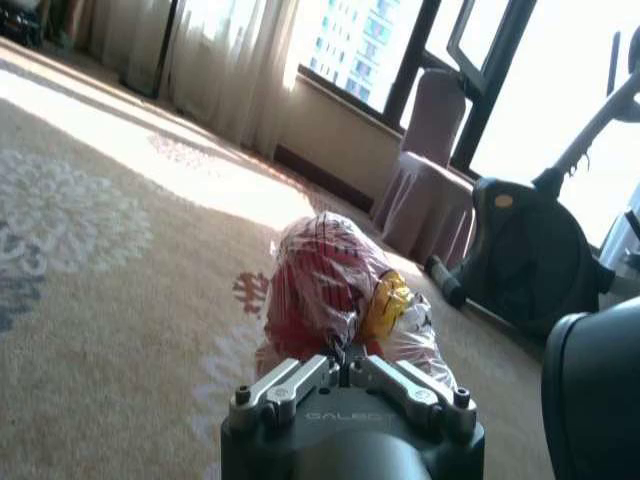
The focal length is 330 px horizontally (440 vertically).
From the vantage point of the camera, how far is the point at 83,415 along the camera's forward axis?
377mm

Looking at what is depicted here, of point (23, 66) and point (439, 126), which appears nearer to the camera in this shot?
point (23, 66)

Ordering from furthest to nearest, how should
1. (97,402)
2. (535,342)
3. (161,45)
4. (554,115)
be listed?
(554,115) → (161,45) → (535,342) → (97,402)

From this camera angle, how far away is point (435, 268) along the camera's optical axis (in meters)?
1.710

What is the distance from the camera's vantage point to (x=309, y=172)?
2274 mm

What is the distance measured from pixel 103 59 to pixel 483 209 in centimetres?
237.2

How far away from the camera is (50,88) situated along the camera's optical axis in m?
1.242

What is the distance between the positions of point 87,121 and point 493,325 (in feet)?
5.916

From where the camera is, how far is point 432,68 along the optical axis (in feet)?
7.252

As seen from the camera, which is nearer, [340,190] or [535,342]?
[535,342]

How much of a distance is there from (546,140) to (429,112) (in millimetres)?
999

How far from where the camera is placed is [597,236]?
256.0cm

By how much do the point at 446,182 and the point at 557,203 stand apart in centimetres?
51.4

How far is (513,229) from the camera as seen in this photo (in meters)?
1.548

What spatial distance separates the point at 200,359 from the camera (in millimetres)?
528

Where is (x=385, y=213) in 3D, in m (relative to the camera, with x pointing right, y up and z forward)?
(0.384, 0.139, 2.013)

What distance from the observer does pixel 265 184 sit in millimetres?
1619

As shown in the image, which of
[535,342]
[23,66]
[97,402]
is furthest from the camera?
[535,342]

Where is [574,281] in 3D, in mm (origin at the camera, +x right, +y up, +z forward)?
(1240, -141, 1592)

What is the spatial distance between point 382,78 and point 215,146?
1271 millimetres

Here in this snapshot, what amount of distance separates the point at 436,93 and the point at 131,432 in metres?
2.225

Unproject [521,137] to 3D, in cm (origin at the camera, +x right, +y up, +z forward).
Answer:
(148.5, 59.5, 242.1)
